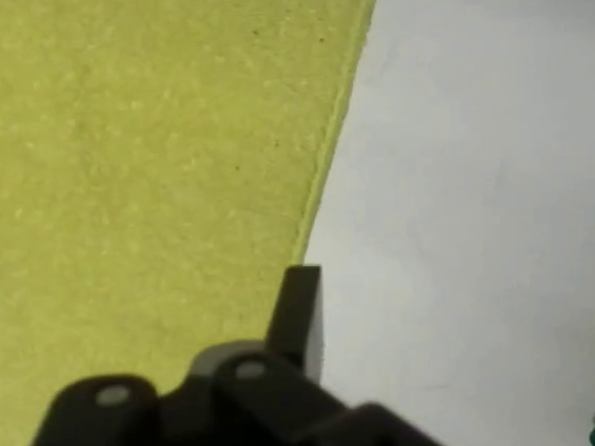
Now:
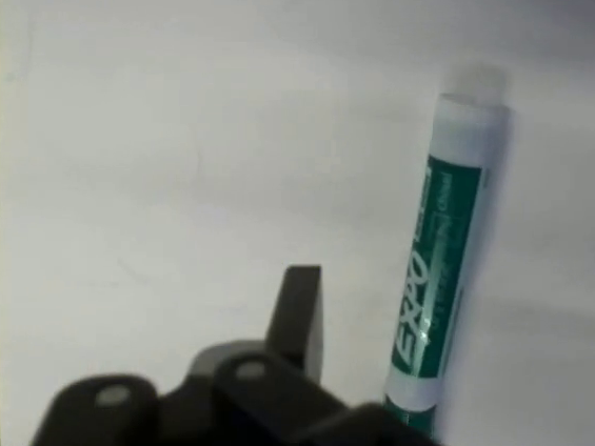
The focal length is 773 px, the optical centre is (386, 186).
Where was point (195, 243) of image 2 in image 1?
[483, 237]
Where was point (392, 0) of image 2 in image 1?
out of view
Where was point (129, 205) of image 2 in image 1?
[437, 197]
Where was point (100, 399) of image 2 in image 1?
on the gripper
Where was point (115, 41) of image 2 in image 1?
[460, 66]
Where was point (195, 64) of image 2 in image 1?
[521, 95]
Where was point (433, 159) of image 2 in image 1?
out of view
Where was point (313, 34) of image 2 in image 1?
out of view
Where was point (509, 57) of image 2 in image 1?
out of view
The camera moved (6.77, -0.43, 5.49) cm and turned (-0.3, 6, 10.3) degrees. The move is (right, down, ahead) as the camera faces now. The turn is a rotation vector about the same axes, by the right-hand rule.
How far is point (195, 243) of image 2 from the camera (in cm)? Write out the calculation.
Match in image 1: (483, 237)
Lens distortion: small
Without the rotation = (483, 237) rotated by (0.3, -6, -10.3) degrees = (409, 222)
Parallax in x = 409 − 195 = 214 px
Pixels from centre = 409 − 386 = 23 px
Depth = (focal length × move right − pixels from centre × move ahead) / parallax = (773 × 6.77 − 23 × 5.49) / 214 = (5233.21 − 126.27) / 214 = 5106.94 / 214 = 23.9 cm
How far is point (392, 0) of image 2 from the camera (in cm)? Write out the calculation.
Match in image 1: out of view, so can't triangulate
Depth by eye ≈ 21.7 cm
